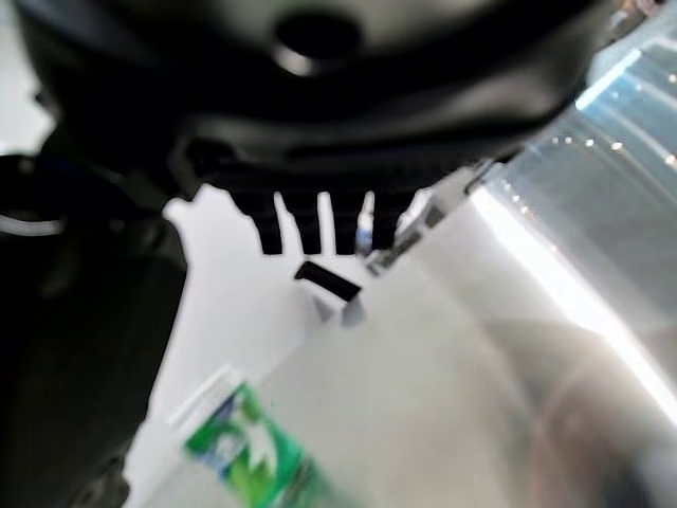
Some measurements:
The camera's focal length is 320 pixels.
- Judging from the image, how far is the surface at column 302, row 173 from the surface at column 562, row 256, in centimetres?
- roughly 20.1 centimetres
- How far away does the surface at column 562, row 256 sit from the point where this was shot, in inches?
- roughly 7.9 inches
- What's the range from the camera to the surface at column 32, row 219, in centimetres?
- roughly 5.6 centimetres
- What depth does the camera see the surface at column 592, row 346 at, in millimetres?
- roughly 148 millimetres
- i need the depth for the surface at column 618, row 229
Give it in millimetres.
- roughly 198 millimetres
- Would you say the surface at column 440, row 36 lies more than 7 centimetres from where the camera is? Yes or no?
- no
